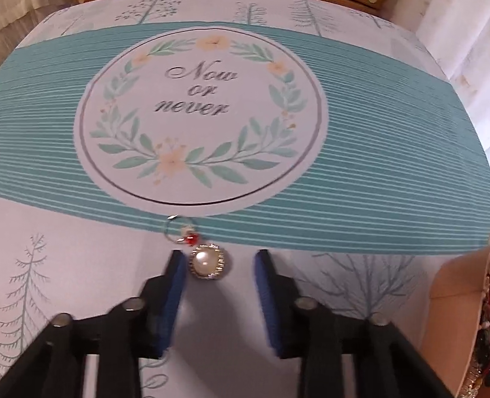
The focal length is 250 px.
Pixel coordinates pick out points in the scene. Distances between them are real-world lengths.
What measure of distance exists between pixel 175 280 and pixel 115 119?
0.441 ft

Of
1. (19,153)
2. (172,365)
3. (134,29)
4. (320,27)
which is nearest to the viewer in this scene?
(172,365)

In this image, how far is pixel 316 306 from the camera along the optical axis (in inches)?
3.09

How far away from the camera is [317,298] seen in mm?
127

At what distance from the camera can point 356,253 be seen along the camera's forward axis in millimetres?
139

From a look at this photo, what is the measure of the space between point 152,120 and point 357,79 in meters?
0.188

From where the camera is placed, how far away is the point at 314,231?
14.2 cm

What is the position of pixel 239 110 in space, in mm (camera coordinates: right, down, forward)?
(-3, -64, 172)

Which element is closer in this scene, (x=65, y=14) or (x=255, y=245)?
(x=255, y=245)

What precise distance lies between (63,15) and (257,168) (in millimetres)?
422

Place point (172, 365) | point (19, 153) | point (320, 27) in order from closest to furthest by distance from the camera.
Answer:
point (172, 365) < point (19, 153) < point (320, 27)

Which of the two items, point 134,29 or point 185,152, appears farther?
point 134,29

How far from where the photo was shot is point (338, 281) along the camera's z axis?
0.431 ft

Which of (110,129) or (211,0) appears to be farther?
(211,0)

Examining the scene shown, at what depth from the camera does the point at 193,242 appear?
0.128 m

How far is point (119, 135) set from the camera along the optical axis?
156 millimetres

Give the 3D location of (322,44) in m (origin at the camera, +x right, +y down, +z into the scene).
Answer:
(0.087, -0.164, 0.221)

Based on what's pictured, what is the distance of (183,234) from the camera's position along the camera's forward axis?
13.4 centimetres

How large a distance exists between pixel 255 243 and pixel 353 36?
0.914ft

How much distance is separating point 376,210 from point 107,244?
0.559 ft

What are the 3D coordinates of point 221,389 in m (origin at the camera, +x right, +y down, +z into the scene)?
(-0.010, 0.102, 0.103)

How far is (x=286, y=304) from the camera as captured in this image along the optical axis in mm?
82

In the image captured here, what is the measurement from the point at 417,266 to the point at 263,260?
117 mm
